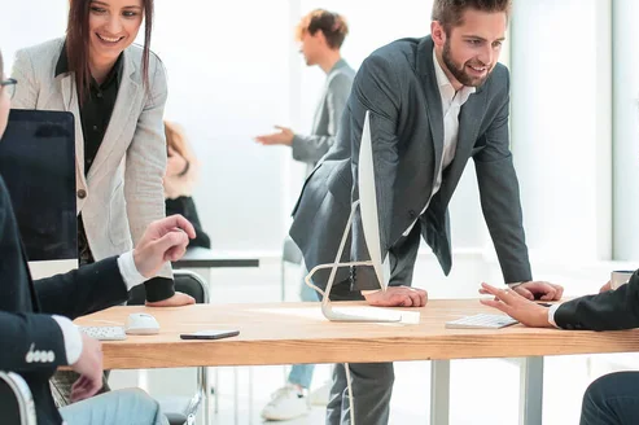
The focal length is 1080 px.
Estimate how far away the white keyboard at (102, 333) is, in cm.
213.9
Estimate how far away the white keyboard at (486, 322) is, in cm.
239.5
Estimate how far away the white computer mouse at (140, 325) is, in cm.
220.1
